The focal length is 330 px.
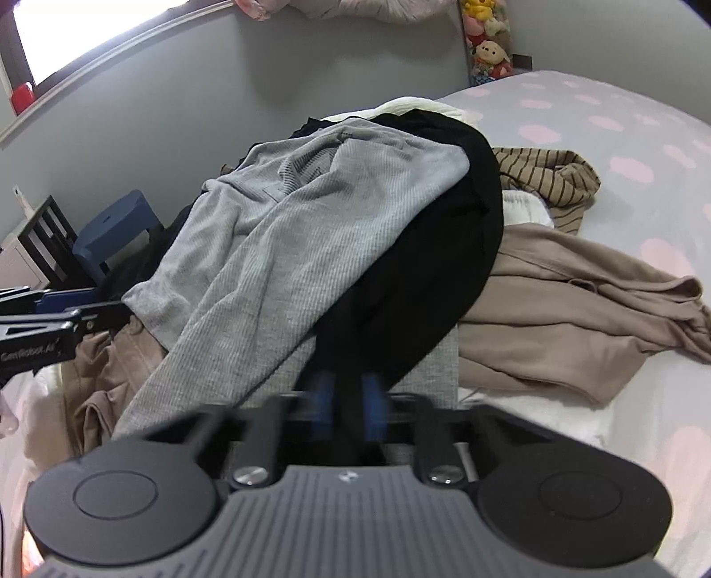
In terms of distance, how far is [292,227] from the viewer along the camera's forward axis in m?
0.196

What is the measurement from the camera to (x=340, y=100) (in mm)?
1191

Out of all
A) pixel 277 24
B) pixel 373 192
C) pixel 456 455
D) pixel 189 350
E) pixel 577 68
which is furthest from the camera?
pixel 577 68

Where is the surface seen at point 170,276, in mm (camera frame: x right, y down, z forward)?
(-117, -17, 198)

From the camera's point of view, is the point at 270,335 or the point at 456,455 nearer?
the point at 456,455

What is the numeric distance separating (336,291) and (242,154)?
1139 millimetres

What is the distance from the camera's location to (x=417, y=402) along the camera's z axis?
93 mm

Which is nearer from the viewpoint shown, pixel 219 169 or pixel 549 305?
pixel 549 305

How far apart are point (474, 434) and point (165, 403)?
141 mm

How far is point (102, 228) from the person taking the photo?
680 millimetres

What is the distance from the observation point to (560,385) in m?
0.160

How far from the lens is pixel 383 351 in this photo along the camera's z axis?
161mm

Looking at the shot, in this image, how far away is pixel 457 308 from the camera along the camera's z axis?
0.552 feet

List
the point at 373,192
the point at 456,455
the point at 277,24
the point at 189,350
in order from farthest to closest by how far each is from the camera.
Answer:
the point at 277,24 > the point at 373,192 > the point at 189,350 > the point at 456,455

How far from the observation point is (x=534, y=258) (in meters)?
0.195

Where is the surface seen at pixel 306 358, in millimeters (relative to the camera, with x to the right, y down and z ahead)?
(-21, 28, 165)

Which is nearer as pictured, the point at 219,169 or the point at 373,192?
the point at 373,192

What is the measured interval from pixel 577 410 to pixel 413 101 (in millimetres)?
347

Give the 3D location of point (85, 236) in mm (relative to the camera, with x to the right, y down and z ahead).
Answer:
(-724, -181, 696)

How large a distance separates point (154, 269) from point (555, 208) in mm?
354

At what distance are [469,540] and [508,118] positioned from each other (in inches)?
23.06

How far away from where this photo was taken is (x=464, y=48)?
1343 millimetres

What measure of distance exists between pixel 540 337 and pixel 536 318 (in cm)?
1.2
